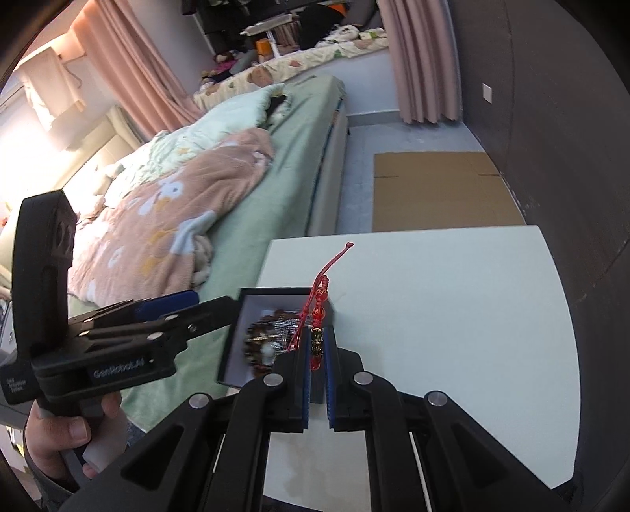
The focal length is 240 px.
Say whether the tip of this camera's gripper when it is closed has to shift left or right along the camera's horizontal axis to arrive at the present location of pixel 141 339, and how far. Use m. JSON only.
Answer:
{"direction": "left", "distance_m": 0.082}

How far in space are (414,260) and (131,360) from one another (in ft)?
1.03

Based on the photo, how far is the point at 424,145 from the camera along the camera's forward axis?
47.32 inches

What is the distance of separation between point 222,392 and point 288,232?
13.04 inches

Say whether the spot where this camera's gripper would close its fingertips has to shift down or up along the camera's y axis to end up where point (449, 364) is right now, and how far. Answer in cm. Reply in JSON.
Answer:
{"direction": "down", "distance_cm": 6.5}

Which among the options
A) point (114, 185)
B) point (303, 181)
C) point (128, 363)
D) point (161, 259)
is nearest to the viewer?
point (128, 363)

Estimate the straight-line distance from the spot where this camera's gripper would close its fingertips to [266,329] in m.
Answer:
0.17

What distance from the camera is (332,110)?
3.197 ft

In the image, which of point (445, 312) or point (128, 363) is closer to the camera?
point (128, 363)

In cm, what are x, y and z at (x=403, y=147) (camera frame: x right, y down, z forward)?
(52.3, -72.6, 123.8)

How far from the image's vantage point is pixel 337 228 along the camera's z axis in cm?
102.3

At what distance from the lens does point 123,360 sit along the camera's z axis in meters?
0.08

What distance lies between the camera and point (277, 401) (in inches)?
2.83

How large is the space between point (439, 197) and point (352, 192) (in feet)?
1.38

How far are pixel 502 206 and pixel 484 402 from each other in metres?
0.99

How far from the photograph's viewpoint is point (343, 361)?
0.307 ft

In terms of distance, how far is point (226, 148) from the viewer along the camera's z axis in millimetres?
555

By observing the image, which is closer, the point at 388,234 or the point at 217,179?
the point at 388,234

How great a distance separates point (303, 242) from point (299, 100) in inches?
34.90

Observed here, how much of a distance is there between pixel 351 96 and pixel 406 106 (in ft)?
1.31

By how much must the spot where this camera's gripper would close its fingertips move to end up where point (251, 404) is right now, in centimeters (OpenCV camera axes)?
(-2.1, 0.6, -6.3)

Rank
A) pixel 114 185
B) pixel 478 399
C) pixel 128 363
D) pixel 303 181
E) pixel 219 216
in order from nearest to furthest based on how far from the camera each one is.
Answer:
1. pixel 128 363
2. pixel 478 399
3. pixel 219 216
4. pixel 303 181
5. pixel 114 185

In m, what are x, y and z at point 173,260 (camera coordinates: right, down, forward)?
(-0.252, -0.016, 0.378)

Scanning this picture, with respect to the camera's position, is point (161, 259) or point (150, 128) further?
point (150, 128)

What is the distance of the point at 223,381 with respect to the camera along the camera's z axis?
23.0cm

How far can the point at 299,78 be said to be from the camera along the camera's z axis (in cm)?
128.3

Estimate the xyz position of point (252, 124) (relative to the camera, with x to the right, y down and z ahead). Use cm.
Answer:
(-20.8, -49.0, 69.0)
